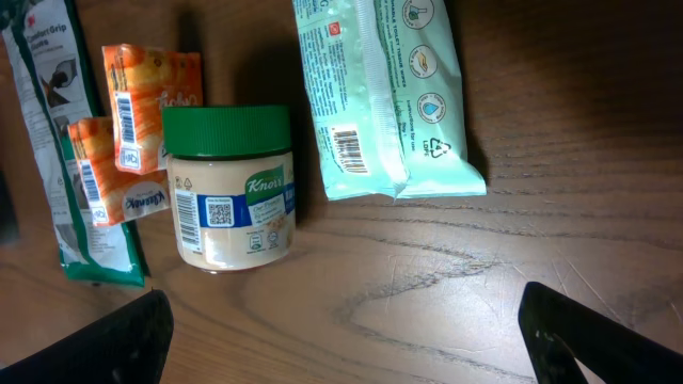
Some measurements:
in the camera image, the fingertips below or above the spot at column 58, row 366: above
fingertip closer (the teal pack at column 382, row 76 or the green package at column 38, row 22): the teal pack
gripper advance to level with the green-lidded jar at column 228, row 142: 8.2 cm
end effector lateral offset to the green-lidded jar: 5.1 cm left
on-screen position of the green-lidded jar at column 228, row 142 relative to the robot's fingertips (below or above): above
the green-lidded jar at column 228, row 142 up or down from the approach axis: up
